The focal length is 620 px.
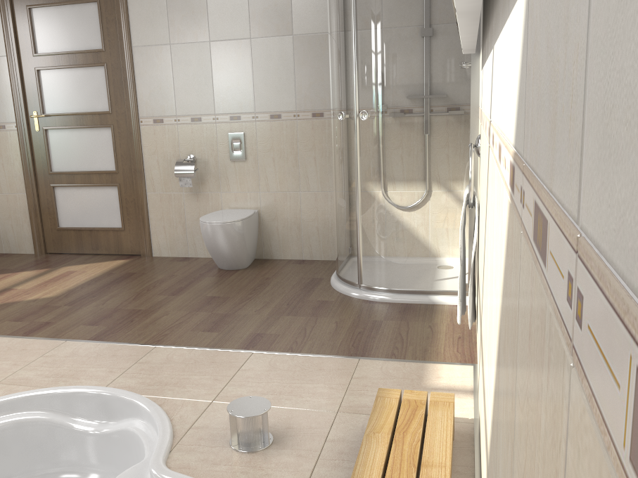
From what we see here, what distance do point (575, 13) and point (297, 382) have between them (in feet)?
7.82

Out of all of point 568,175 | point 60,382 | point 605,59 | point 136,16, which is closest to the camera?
point 605,59

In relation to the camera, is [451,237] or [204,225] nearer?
[451,237]

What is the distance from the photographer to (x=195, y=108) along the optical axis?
4500 mm

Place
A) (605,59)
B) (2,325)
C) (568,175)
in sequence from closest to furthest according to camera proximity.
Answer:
(605,59)
(568,175)
(2,325)

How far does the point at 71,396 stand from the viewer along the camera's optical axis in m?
2.53

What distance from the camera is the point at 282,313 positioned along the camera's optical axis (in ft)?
11.2

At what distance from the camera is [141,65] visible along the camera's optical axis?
14.8ft

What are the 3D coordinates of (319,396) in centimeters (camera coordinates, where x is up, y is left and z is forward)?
(-62, 0, 245)

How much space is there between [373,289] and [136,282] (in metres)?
1.62

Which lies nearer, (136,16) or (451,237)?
(451,237)

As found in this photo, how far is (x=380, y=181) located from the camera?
344 cm

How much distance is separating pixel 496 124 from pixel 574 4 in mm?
856

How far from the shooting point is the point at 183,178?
449cm

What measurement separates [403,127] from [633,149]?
3217mm

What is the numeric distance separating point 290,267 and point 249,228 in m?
0.40

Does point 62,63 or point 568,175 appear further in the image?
point 62,63

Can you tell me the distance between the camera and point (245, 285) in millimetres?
3969

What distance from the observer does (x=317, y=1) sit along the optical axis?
163 inches

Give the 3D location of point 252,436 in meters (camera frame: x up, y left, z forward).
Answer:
(-0.66, 0.22, 2.08)

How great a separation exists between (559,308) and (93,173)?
489cm

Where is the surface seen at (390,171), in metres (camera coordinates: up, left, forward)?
(0.37, -0.39, 3.41)

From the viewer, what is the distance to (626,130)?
0.66 ft
